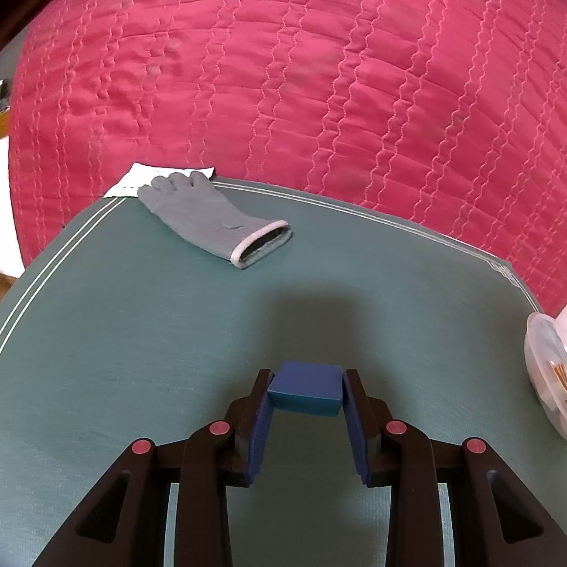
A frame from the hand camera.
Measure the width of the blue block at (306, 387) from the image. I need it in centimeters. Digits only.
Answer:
3.1
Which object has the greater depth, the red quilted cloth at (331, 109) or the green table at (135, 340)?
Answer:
red quilted cloth
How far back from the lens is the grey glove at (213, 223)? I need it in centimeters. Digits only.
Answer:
24.4
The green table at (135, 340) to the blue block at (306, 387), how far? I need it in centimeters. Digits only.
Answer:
12.8
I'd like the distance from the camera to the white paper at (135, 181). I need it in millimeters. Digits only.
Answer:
293
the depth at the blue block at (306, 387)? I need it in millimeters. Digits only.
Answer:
108
